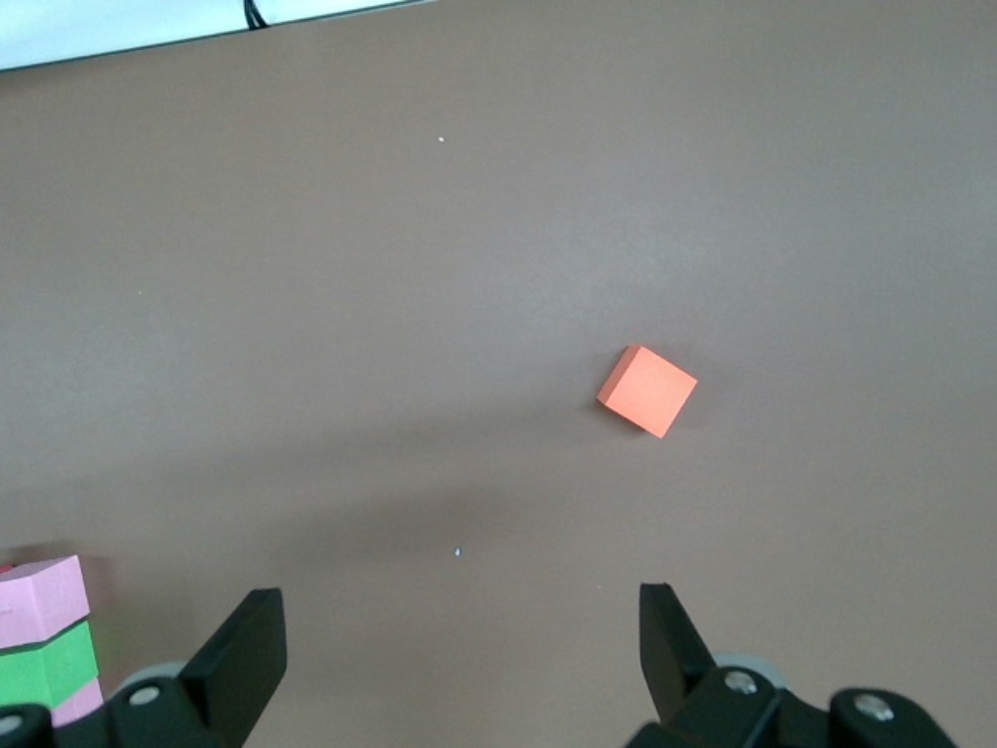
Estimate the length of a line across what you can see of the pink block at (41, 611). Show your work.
Actual size ≈ 7.6 cm
Edges: (33, 562), (46, 639)
Size in pixels = sqrt((46 - 33)^2 + (639 - 562)^2) = 78 px
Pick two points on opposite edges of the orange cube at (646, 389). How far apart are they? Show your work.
Actual size ≈ 6.0 cm
Edges: (628, 418), (665, 361)
Size in pixels = sqrt((665 - 628)^2 + (418 - 361)^2) = 68 px
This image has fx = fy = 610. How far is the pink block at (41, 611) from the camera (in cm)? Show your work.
Depth = focal length * actual size / size in pixels = 610 * 7.6 / 78 = 59.4 cm
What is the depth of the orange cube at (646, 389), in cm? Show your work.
Depth = focal length * actual size / size in pixels = 610 * 6.0 / 68 = 53.8 cm
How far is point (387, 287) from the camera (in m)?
0.59
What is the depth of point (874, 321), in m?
0.58
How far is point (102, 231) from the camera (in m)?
0.60
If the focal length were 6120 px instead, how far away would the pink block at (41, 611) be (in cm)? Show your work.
Depth = focal length * actual size / size in pixels = 6120 * 7.6 / 78 = 596.3 cm
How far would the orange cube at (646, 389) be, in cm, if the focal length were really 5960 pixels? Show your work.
Depth = focal length * actual size / size in pixels = 5960 * 6.0 / 68 = 525.9 cm
